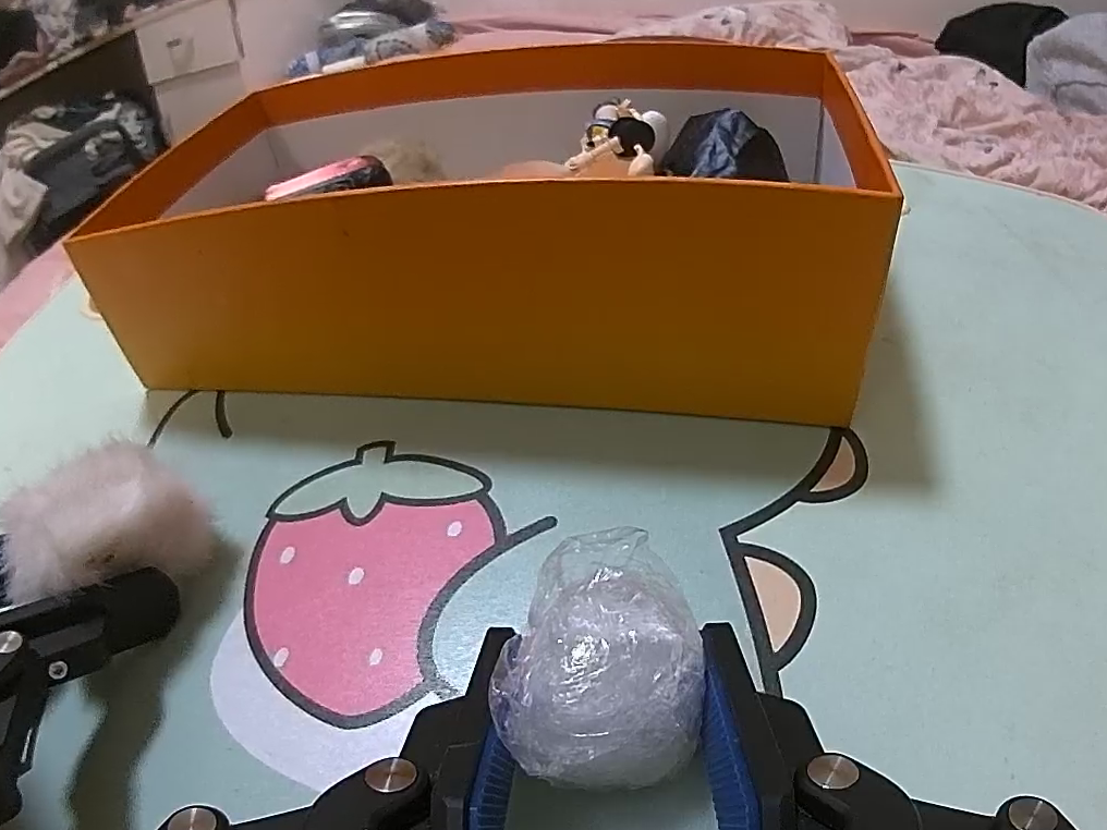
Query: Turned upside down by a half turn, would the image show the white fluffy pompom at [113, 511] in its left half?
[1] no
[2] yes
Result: 1
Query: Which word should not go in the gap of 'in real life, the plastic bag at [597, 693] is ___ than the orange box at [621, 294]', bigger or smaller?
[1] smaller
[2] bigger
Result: 2
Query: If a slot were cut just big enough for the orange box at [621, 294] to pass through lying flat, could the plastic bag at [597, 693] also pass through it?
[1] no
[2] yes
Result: 2
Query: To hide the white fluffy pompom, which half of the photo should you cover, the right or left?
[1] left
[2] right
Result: 1
